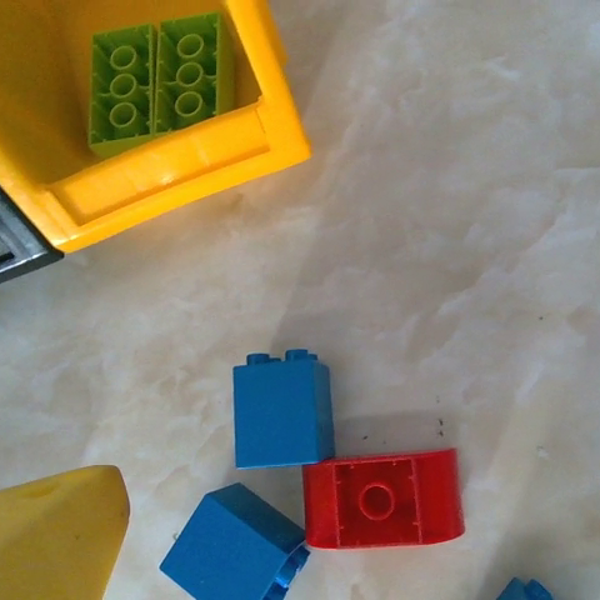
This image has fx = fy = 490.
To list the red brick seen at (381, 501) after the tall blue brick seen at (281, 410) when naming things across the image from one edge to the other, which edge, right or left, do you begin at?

left

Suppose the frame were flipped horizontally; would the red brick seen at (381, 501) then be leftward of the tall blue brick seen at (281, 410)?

yes

